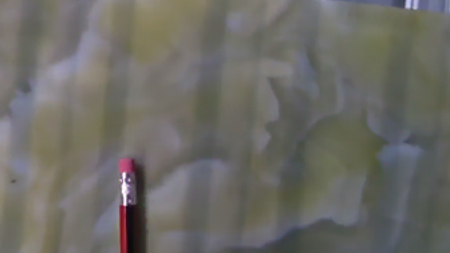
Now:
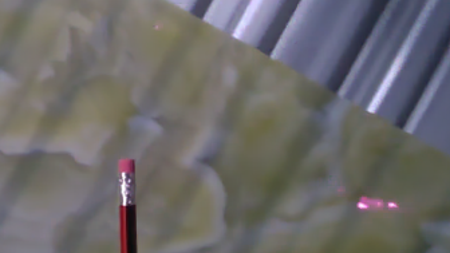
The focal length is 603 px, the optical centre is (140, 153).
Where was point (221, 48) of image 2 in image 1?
[449, 32]
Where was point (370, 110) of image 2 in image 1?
out of view
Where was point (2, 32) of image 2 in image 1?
[197, 118]
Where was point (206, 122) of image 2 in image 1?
out of view
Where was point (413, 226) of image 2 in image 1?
out of view
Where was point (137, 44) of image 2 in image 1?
[352, 67]
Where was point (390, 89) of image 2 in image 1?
out of view
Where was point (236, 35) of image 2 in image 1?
out of view
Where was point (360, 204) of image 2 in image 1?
out of view
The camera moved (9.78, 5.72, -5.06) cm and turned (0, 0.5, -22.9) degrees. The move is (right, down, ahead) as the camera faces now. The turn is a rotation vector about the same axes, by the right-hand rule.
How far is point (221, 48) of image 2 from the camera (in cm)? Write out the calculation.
Match in image 1: (449, 32)
Lens distortion: small
Corrected for the turn = (449, 32) rotated by (0, -0.5, 22.9) degrees = (465, 161)
Shift in x = 465 - 221 = 244 px
Pixels from centre = 465 - 140 = 325 px
Depth = (focal length * move right - pixels from centre * move ahead) / shift = (603 * 9.78 - 325 * (-5.06)) / 244 = (5897.34 - (-1644.5)) / 244 = 7541.84 / 244 = 30.9 cm
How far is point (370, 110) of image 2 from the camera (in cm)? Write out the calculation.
Match in image 1: out of view, so can't triangulate
Depth ≈ 31.2 cm
